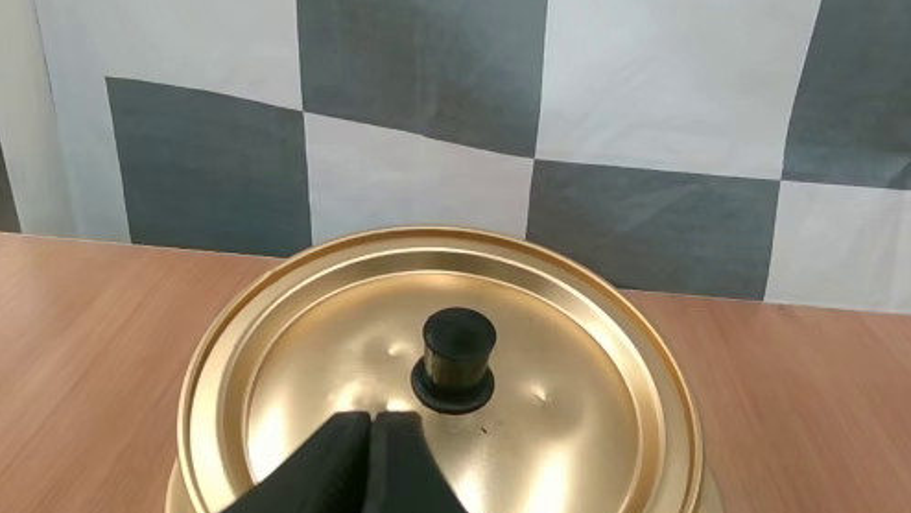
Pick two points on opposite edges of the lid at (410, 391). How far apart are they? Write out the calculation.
Physical size ≈ 16.8 cm
Opposite edges: (201, 344), (701, 457)
Size in the image = √((701 - 201)² + (457 - 344)²) = 513 px
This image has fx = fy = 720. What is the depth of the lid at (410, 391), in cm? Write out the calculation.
Distance from the camera = focal length × physical size / size in the image = 720 × 16.8 / 513 = 23.6 cm
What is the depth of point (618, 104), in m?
0.434
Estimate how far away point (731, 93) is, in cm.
43.1
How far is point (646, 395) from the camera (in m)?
0.247
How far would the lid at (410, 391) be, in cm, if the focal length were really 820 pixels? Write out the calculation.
Distance from the camera = focal length × physical size / size in the image = 820 × 16.8 / 513 = 26.9 cm
